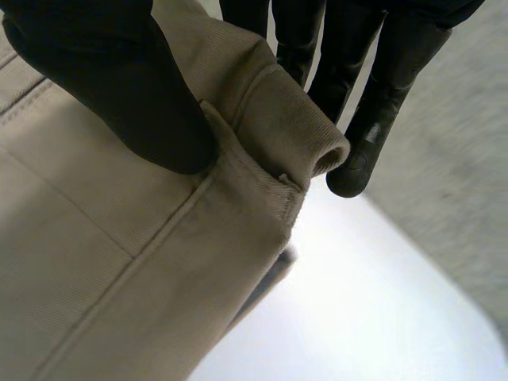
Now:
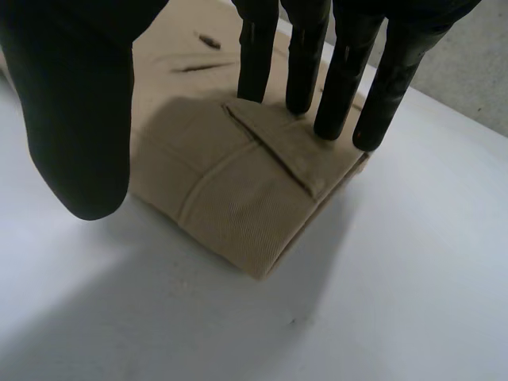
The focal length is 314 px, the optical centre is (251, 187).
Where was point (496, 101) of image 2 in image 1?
[414, 217]
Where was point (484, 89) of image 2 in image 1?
[407, 204]
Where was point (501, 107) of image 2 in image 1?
[417, 222]
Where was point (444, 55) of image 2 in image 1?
[384, 168]
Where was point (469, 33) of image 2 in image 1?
[404, 158]
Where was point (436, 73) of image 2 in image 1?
[374, 180]
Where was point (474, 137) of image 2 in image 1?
[390, 245]
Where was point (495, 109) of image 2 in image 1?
[413, 223]
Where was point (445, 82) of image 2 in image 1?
[380, 190]
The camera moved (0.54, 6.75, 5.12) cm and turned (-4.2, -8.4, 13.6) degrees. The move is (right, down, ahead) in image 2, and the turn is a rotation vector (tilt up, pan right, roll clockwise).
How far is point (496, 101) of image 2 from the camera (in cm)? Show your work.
Match in image 1: (414, 217)
Lens distortion: small
Without the rotation = (414, 217) rotated by (4.2, 8.4, -13.6) degrees = (477, 147)
Disparity in y = 147 - 101 = 46 px
Pixels from centre = 147 - 187 = -40 px
Depth = (focal length · move down - pixels from centre · move ahead) / disparity = (314 · 6.75 - (-40) · 5.12) / 46 = (2119.5 - (-204.8)) / 46 = 2324.3 / 46 = 50.5 cm
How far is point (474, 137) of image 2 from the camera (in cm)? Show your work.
Match in image 1: (390, 245)
Lens distortion: small
Without the rotation = (390, 245) rotated by (4.2, 8.4, -13.6) degrees = (456, 183)
Disparity in y = 183 - 137 = 46 px
Pixels from centre = 183 - 187 = -4 px
Depth = (focal length · move down - pixels from centre · move ahead) / disparity = (314 · 6.75 - (-4) · 5.12) / 46 = (2119.5 - (-20.48)) / 46 = 2139.98 / 46 = 46.5 cm
